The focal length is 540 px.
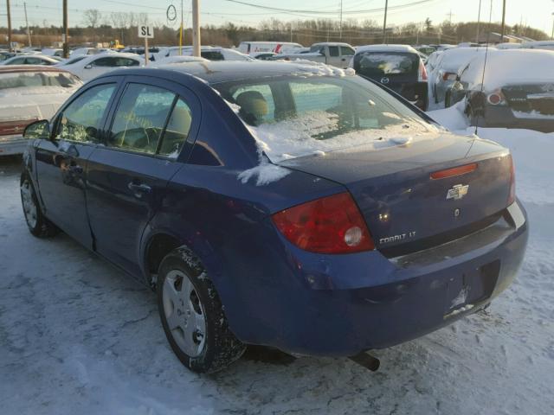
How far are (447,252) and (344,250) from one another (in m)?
0.55

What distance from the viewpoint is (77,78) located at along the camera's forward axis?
385 inches

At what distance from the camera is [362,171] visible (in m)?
2.35

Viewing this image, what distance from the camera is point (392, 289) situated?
7.23 ft

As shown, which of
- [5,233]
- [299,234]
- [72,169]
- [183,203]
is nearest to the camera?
[299,234]

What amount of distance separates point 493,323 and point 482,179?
1.14 metres

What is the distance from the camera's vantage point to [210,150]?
2656 mm

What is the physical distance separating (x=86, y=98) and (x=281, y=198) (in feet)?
8.01

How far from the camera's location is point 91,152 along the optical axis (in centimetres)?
360

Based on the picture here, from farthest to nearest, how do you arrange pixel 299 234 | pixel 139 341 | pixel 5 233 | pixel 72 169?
pixel 5 233
pixel 72 169
pixel 139 341
pixel 299 234

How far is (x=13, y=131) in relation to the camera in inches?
294

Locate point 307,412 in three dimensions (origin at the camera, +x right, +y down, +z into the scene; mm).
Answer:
(145, 968, 2529)

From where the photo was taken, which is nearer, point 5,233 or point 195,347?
point 195,347

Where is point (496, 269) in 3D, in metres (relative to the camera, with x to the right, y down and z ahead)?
(1.06, 0.30, 2.61)

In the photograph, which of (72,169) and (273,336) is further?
(72,169)

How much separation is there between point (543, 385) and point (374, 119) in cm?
167

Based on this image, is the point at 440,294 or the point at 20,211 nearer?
the point at 440,294

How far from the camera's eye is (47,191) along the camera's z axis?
14.4 feet

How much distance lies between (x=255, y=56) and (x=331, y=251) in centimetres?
2780

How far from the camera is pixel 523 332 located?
319 centimetres

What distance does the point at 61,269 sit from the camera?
427cm

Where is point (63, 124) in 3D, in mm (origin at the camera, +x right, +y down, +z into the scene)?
(-1698, -665, 4273)

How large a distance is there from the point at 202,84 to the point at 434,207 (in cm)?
140
